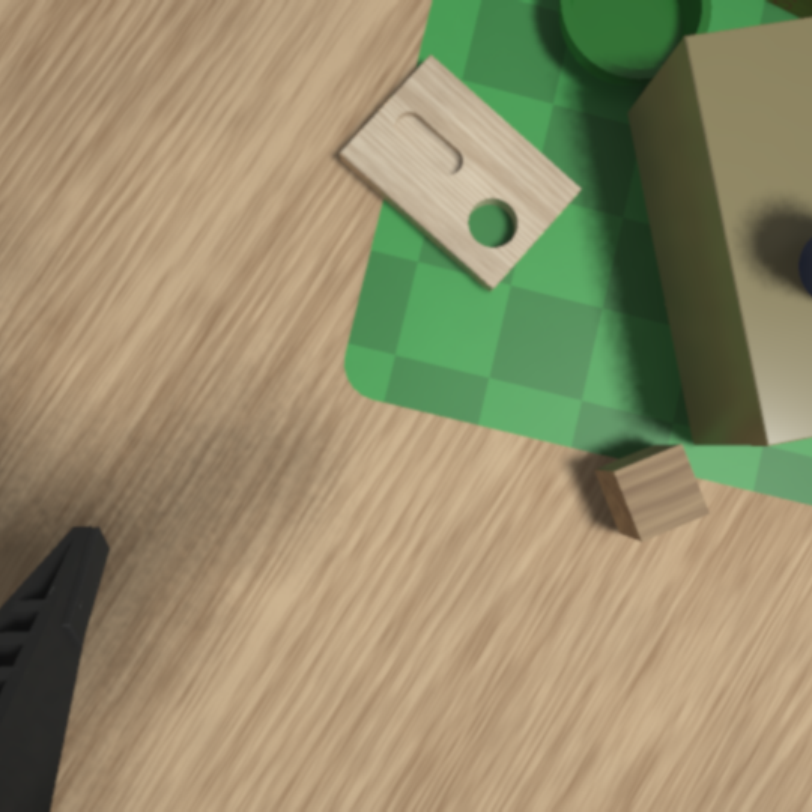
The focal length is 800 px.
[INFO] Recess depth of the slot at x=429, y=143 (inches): 0.2 inches
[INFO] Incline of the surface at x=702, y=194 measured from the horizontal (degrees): 90°
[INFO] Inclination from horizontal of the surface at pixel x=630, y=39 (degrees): 0°
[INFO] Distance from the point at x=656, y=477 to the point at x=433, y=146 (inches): 6.7 inches
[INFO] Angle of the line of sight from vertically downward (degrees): 3°
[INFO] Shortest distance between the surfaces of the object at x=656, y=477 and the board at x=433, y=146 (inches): 3.6 inches
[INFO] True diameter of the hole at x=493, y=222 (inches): 0.9 inches
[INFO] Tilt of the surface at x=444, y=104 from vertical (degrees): 90°
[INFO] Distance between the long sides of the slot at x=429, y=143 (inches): 0.5 inches
